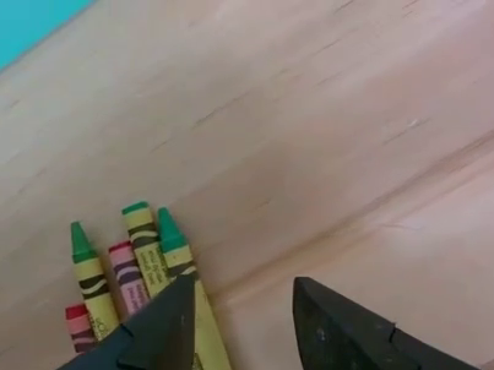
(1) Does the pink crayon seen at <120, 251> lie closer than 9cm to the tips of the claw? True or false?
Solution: true
